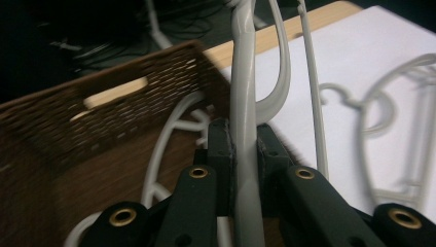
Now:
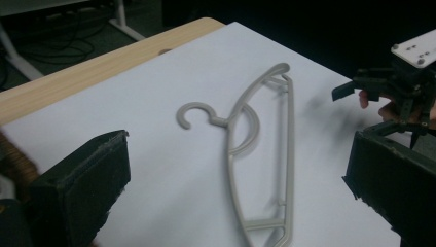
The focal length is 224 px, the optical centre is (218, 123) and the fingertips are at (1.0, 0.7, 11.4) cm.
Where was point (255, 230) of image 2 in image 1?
[383, 197]
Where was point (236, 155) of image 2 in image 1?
[369, 135]
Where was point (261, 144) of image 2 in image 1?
[395, 130]
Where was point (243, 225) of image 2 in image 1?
[372, 191]
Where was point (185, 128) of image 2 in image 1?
[321, 103]
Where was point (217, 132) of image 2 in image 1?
[351, 111]
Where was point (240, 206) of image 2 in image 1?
[370, 176]
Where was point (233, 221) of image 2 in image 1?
[363, 186]
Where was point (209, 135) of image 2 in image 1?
[343, 113]
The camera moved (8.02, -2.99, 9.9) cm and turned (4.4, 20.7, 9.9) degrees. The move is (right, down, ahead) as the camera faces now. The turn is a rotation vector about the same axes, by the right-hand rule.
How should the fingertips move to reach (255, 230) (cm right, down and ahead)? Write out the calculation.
In image 1: (383, 197)
Lens distortion: small
With the camera's turn undone = (383, 197) rotated by (-4.4, -20.7, -9.9) degrees = (293, 183)
Parallax in y = 183 - 230 = -47 px
Pixels from centre = 183 - 123 = 60 px
Depth = (focal length · move down - pixels from centre · move ahead) / parallax = (224 · (-2.99) - 60 · 9.9) / (-47) = (-669.76 - 594) / (-47) = -1263.76 / (-47) = 26.9 cm
Right of the camera = (x - centre x) · depth / focal length = (255 - 218) · 26.9 / 224 = 4.4 cm
Down from the camera = (y - centre y) · depth / focal length = (230 - 123) · 26.9 / 224 = 12.8 cm
Offset = (right, down, depth) - fingertips = (4.4, 12.8, 26.9) - (1.0, 0.7, 11.4) = (3.4, 12.1, 15.5) cm
Between the fingers? no
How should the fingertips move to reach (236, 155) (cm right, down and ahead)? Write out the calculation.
In image 1: (369, 135)
Lens distortion: small
With the camera's turn undone = (369, 135) rotated by (-4.4, -20.7, -9.9) degrees = (273, 133)
Parallax in x = 273 - 236 = 37 px
Pixels from centre = 273 - 218 = 55 px
Depth = (focal length · move right - pixels from centre · move ahead) / parallax = (224 · 8.02 - 55 · 9.9) / 37 = (1796.48 - 544.5) / 37 = 1251.98 / 37 = 33.8 cm
Right of the camera ≈ 2.9 cm
Down from the camera ≈ 4.9 cm
Offset = (right, down, depth) - fingertips = (2.9, 4.9, 33.8) - (1.0, 0.7, 11.4) = (1.9, 4.2, 22.4) cm
Between the fingers? no
